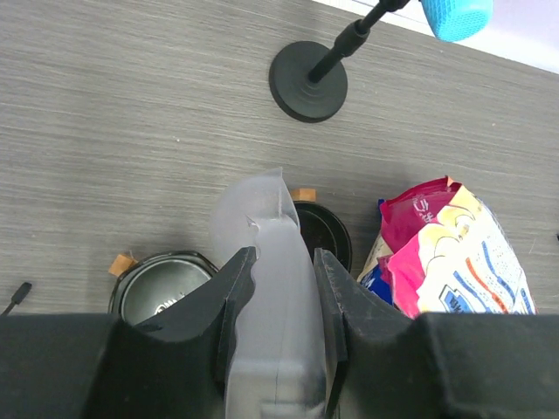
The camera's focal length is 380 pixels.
Give the depth of the spot at (334, 333) relative to the camera. Use m.
=> ~0.078 meters
What's the distance from my viewpoint to the spot at (99, 394)? Use m.
=> ~0.034 meters
I want to know how far the spot at (544, 32) is from the camera. Use m.
=> ~0.590 meters
How far is the spot at (547, 298) located from the spot at (99, 394)? Use m.
=> ~0.762 meters
which one closer to camera, the spot at (296, 146) or the spot at (547, 298)?
=> the spot at (296, 146)
The spot at (226, 381) — depth? Use m.
=> ~0.081 meters
For this image, determine the depth of the spot at (60, 205). Use m.
=> ~0.417 meters
Length of the straight line joining the spot at (60, 205) and the spot at (296, 146)? Use m.
=> ~0.289 meters
